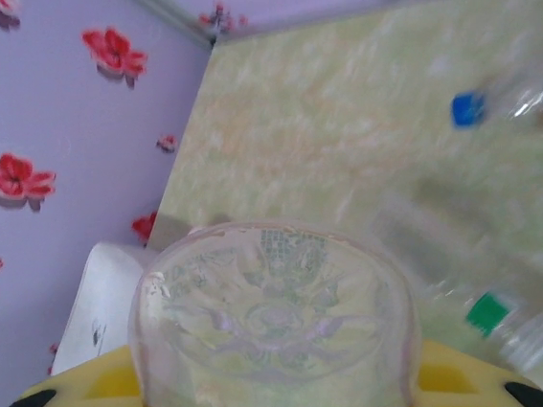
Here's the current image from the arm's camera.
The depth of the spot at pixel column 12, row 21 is 21.9 in.
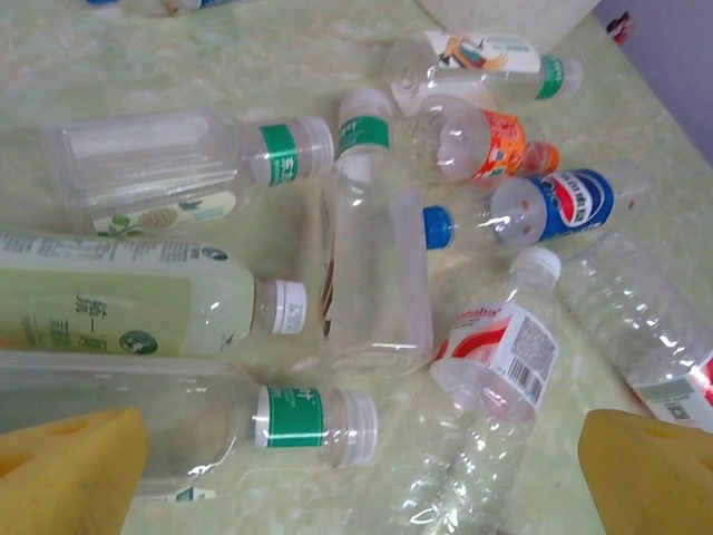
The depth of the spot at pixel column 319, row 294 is 11.6 in.
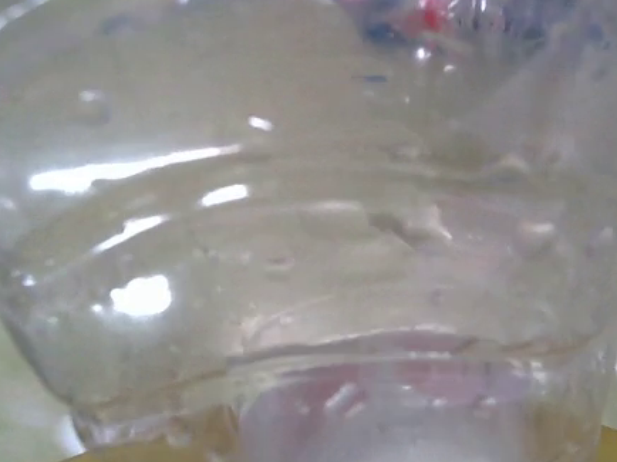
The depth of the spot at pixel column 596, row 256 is 8.7 in.
